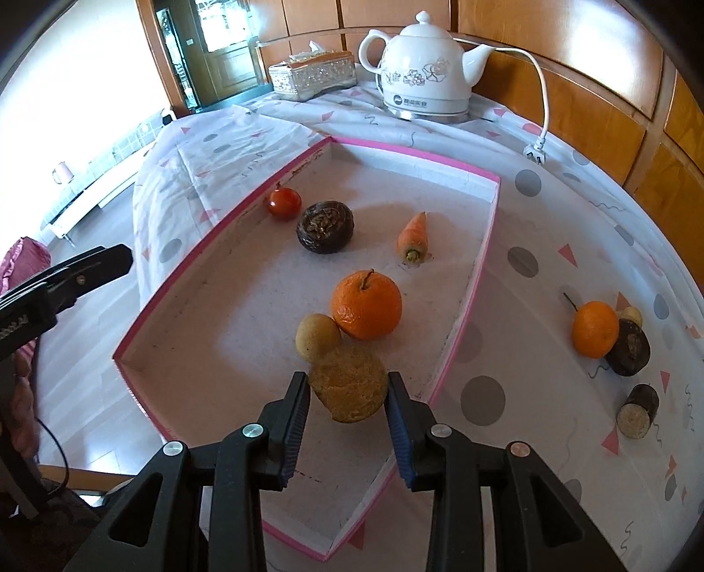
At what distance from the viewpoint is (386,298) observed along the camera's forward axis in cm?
13.9

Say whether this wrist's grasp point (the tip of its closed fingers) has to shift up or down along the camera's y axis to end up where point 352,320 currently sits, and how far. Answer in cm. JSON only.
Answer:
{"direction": "up", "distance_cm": 3.0}

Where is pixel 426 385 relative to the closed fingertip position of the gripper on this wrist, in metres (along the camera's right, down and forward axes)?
(0.044, 0.007, 0.014)

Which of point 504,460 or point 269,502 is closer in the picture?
point 504,460

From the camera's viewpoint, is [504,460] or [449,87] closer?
[504,460]

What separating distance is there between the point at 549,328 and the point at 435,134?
256 mm

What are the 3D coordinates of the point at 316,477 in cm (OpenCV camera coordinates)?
(-1.6, 9.0, 12.4)

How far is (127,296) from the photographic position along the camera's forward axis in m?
0.97

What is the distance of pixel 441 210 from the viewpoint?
0.705 ft

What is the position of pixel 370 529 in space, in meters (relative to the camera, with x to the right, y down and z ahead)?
(0.013, 0.119, 0.109)

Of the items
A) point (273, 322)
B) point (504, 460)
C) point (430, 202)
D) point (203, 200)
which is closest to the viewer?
point (504, 460)

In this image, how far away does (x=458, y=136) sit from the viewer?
0.27 m

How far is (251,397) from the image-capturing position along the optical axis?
5.90 inches

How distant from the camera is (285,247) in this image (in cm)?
20.9

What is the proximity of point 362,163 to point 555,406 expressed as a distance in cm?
28.4

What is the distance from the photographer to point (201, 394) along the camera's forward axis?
0.501 feet

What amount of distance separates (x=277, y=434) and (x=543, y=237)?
0.26m

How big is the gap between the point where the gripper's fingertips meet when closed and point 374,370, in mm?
29

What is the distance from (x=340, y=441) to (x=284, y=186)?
0.726 ft

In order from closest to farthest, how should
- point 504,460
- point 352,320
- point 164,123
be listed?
point 504,460, point 352,320, point 164,123

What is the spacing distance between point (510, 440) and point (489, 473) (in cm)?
8.8

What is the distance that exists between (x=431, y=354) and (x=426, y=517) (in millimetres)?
96

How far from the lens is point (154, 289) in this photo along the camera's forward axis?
0.22 meters

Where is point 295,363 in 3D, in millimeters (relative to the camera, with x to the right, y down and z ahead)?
(-30, 34, 159)

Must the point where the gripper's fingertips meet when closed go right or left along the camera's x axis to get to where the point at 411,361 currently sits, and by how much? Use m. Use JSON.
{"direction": "right", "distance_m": 0.037}

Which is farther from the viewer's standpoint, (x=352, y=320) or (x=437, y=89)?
(x=437, y=89)

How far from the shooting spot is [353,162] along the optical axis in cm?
26.6
